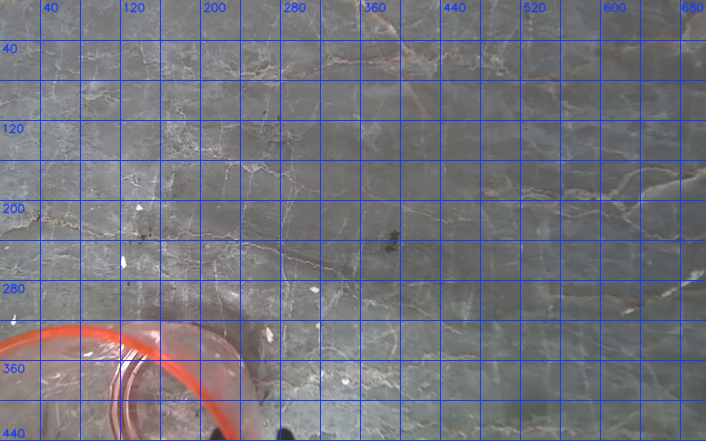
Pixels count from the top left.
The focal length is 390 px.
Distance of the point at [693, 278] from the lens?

0.190 m

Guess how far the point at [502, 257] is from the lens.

0.181 m

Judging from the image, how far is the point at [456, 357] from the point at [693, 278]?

0.095 m

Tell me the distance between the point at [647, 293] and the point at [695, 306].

0.017 m

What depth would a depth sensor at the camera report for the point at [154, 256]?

0.160 m

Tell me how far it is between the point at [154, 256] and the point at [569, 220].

0.175 m

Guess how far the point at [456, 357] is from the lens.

0.174 m

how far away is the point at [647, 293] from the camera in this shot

0.187 m

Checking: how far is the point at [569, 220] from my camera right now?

0.186 m

